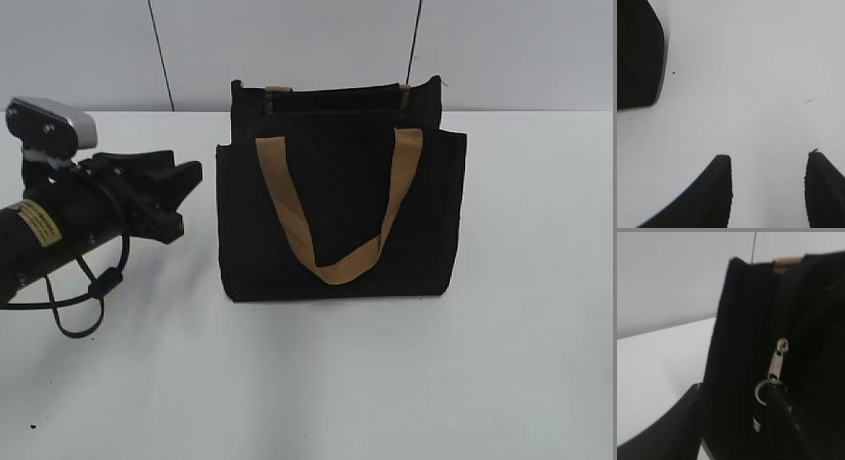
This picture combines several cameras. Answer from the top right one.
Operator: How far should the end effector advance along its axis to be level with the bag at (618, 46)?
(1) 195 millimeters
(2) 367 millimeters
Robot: 1
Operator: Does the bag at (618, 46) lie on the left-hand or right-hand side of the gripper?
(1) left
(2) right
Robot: 1
